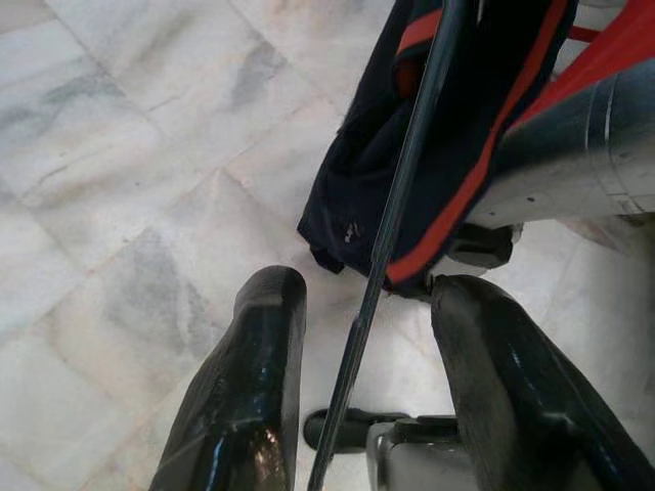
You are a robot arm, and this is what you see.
### If I drew a straight line from the surface at <285, 279> to the surface at <5, 122>, how long would it be? (Unit: inches)
39.4

### Which one's further back, the surface at <169, 364> or the surface at <5, 122>?
surface at <5, 122>

### Estimate how far the surface at <169, 364> lies from the surface at <619, 316> in the physical scene. (Unit: inches)
35.0

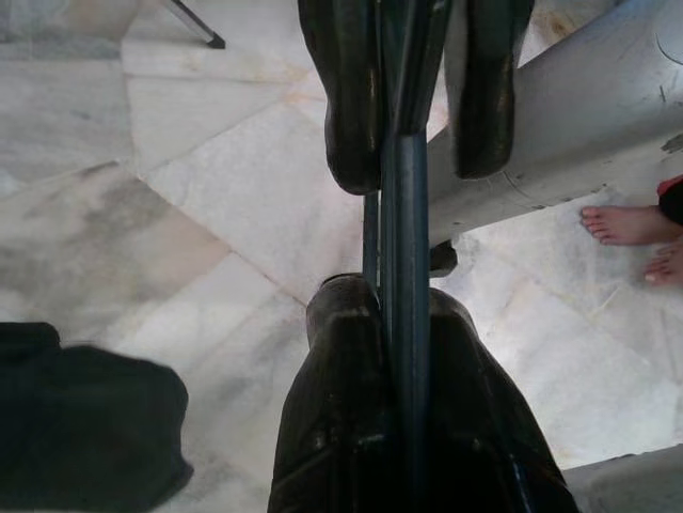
### If I drew a straight line from the surface at <356, 128> to the surface at <40, 115>, how long would it be? (Unit: inches)
40.5

### Estimate how far the surface at <608, 273> lies from the surface at <562, 430> in the physical scene. (Unit: inches)
13.2

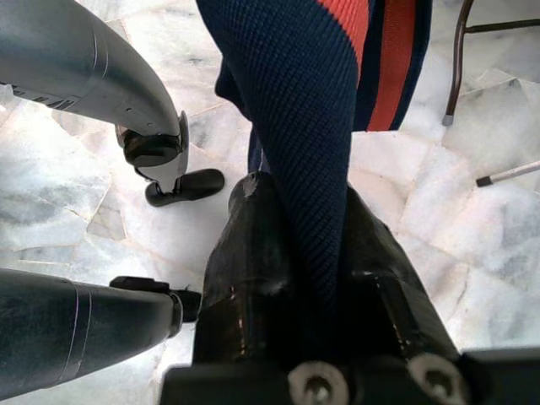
### If I drew a straight line from the surface at <79, 21> to the surface at <433, 232>, how long would it be? (Unit: inches)
33.7

### Estimate how far the surface at <486, 291> lies from the surface at <29, 299> in the physical scene. (Unit: inches)
37.2

